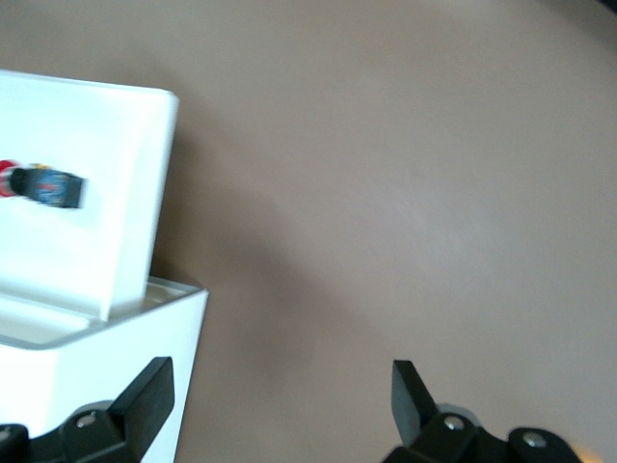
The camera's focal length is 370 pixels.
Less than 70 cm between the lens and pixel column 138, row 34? Yes
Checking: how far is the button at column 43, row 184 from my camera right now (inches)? 14.2 in
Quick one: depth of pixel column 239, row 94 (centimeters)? 51.1 cm
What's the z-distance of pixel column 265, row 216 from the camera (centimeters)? 50.8 cm
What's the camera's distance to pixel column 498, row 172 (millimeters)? 467 mm
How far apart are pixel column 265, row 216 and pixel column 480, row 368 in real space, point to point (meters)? 0.343 m
